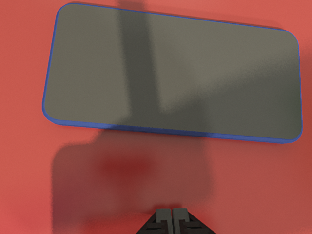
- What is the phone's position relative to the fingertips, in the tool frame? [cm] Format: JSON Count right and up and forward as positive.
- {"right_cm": 0.3, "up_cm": 6.3, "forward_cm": 3.6}
